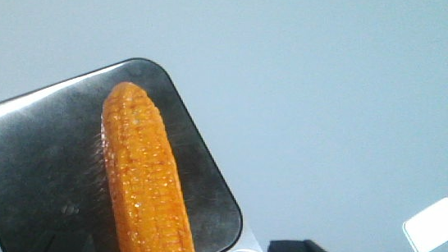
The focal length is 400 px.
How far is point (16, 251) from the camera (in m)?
0.218
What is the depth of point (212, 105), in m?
0.322
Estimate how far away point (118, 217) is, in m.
0.211
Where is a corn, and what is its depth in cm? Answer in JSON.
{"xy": [153, 231], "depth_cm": 20.1}
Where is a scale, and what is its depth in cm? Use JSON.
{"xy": [25, 153], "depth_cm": 23.3}
